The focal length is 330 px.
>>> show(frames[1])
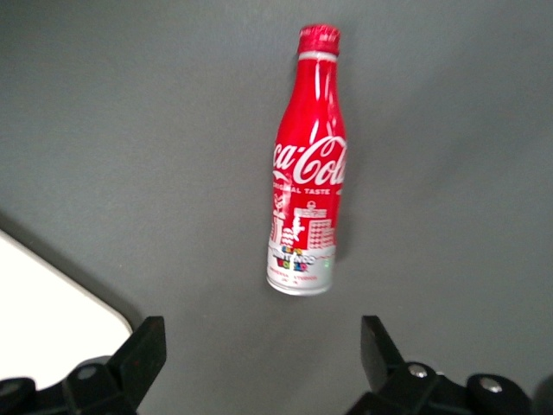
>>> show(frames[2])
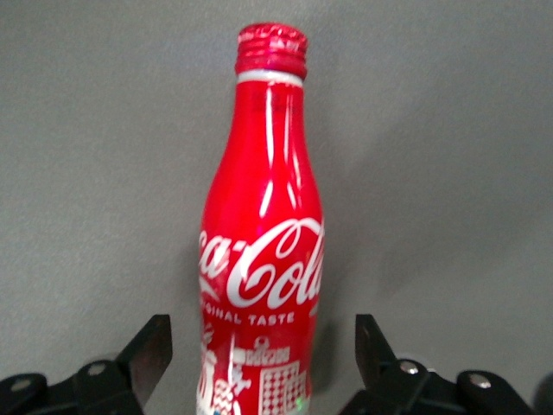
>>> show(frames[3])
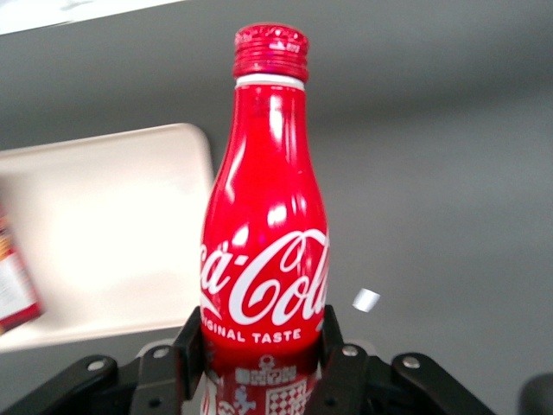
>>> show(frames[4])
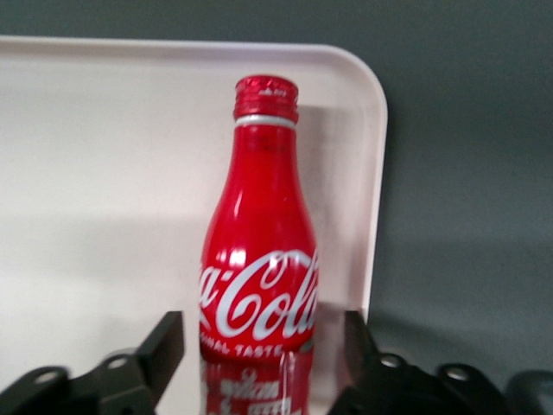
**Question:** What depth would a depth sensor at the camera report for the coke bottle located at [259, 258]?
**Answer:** 12.9 cm.

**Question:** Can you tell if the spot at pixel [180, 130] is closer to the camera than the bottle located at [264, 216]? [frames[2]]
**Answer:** No

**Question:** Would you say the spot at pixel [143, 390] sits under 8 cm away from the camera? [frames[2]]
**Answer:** No

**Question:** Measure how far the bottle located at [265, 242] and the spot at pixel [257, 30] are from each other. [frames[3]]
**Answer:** About 6.8 cm, straight-line.

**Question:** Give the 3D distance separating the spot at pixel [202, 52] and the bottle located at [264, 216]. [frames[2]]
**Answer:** Best guess: 8.8 cm.

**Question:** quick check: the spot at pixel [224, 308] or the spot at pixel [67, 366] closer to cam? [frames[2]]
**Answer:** The spot at pixel [224, 308] is closer to the camera.

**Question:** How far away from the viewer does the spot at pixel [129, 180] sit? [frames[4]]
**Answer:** That's 18.9 cm.

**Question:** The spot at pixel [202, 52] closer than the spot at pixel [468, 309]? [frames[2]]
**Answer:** Yes

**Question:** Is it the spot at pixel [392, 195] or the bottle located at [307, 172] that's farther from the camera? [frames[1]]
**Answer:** That would be the spot at pixel [392, 195].

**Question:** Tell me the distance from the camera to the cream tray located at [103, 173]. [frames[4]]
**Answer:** Approximately 19.1 cm.

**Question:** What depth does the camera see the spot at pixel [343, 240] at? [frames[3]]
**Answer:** Around 44.1 cm.

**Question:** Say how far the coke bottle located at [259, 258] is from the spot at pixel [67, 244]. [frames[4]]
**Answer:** The distance is about 13.4 cm.

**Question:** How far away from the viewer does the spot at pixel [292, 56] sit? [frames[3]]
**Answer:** Estimated at 10.9 cm.

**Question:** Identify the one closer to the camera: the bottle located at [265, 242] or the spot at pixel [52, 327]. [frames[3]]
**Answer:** I'd say the bottle located at [265, 242].

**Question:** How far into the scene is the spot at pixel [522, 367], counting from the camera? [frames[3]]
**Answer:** It's roughly 44.4 cm from the lens.

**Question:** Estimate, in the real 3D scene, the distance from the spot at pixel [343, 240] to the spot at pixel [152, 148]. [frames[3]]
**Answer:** Somewhere around 28.1 cm.

